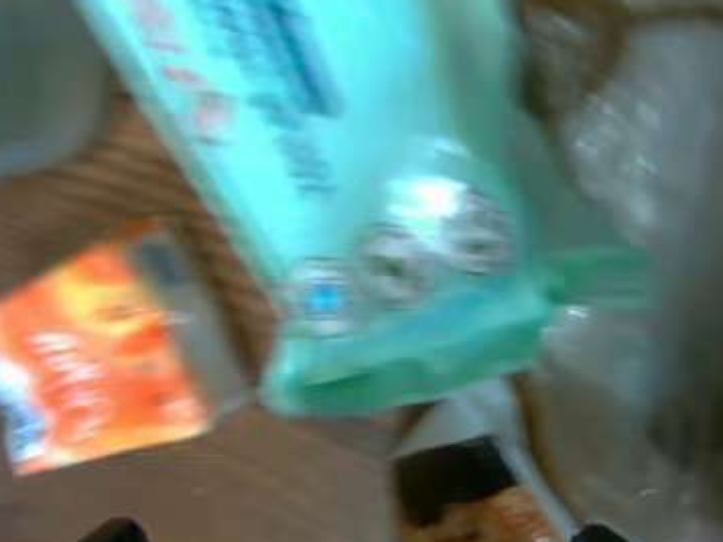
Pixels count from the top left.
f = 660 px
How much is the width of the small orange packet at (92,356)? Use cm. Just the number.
4.8
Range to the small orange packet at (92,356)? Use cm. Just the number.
15.6
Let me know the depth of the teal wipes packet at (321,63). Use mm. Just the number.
101
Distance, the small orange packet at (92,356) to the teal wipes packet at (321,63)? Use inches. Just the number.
3.7
